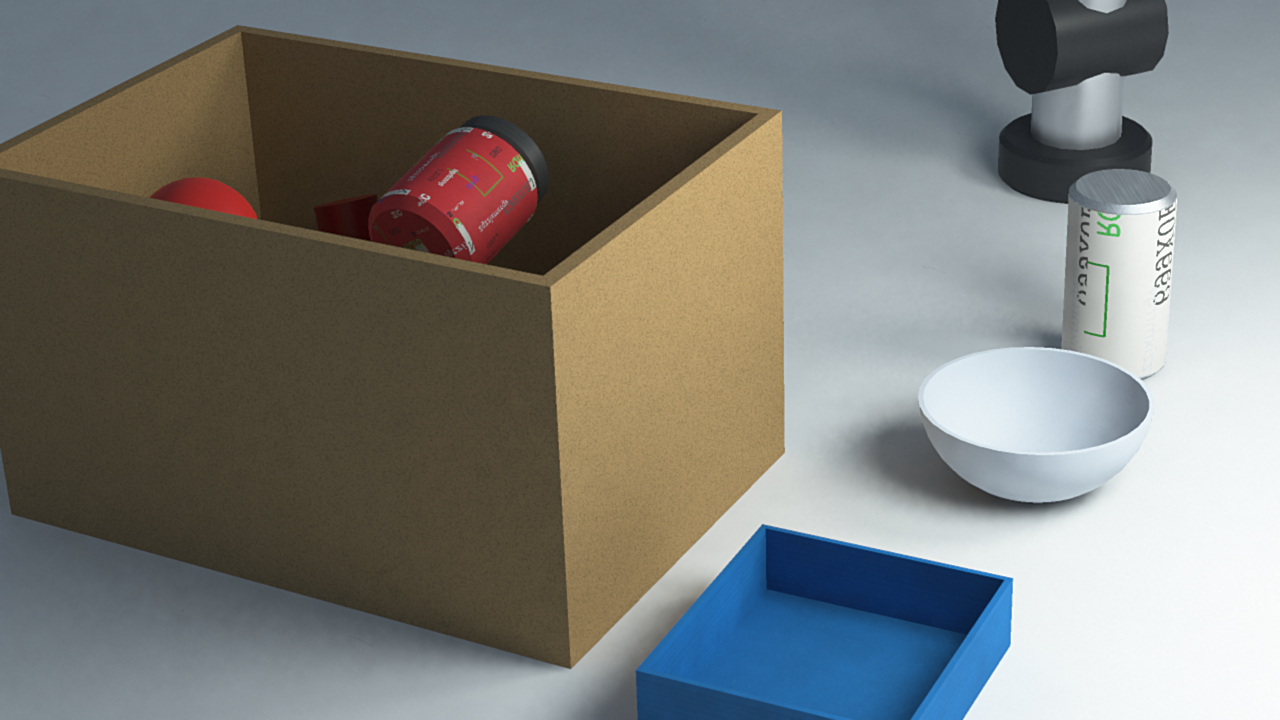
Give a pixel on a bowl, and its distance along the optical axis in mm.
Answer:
(1035, 419), 1505 mm

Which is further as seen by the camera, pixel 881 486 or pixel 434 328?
pixel 881 486

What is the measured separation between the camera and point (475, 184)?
1.393 meters

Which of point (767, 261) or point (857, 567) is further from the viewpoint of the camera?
point (767, 261)

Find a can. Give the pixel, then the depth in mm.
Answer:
(1119,268), 1534 mm

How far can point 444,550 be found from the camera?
131.2cm

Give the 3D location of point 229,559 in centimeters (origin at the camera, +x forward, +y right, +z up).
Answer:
(139.5, -22.9, -11.2)

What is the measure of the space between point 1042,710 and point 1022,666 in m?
0.040

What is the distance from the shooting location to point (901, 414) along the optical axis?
1.546m

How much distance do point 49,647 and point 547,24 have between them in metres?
1.032

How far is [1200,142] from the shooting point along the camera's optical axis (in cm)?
193.1

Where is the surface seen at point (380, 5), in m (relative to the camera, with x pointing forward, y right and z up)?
(2.299, -0.239, 0.327)

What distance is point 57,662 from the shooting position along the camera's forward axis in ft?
4.348

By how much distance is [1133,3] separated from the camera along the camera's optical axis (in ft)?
5.880

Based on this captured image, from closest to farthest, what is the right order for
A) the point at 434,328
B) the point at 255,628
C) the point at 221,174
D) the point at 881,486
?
the point at 434,328, the point at 255,628, the point at 881,486, the point at 221,174

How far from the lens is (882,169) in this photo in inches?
74.94

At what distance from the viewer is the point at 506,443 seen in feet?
4.135

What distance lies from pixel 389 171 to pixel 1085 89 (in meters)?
0.551

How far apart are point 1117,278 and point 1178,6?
75.8 cm
